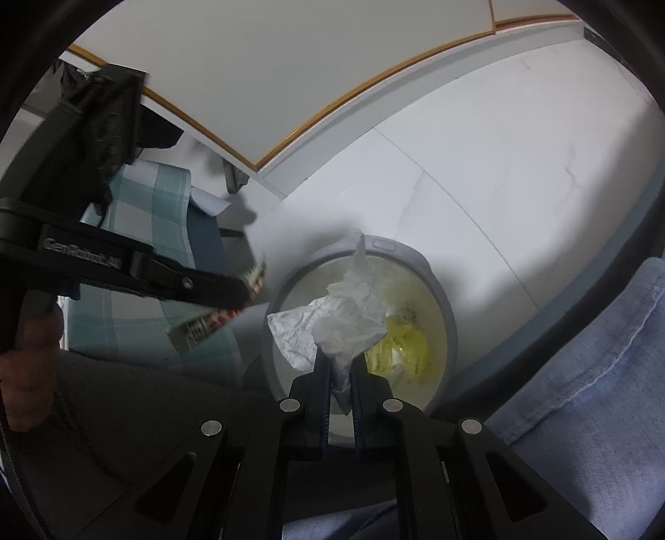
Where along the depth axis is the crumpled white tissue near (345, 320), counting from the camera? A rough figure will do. 14 centimeters.
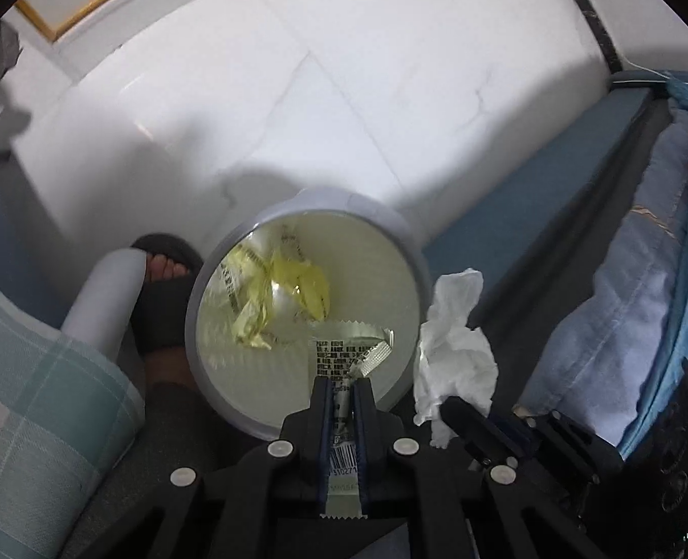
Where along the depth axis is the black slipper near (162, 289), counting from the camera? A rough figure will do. 31 centimeters.
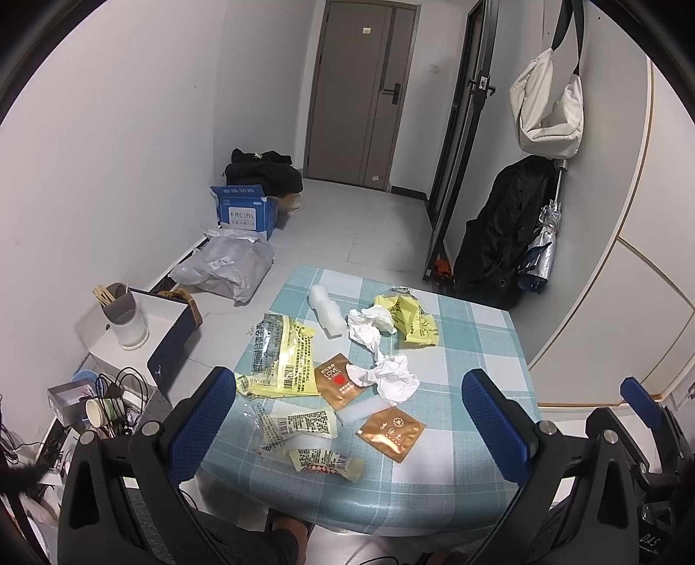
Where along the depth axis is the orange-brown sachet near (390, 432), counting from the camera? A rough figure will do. 29 centimeters.
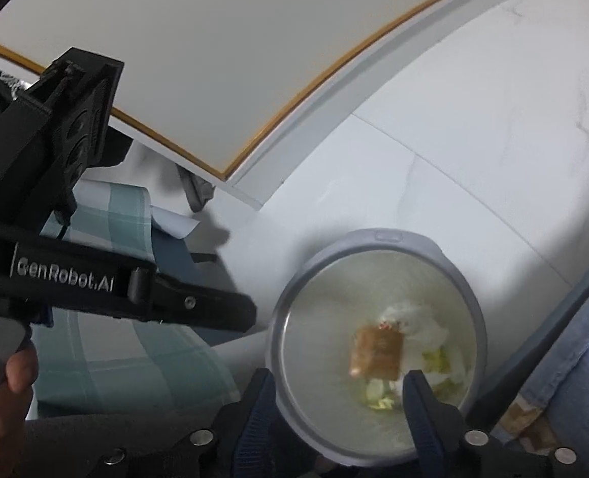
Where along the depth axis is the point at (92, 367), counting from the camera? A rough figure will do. 26 centimeters.
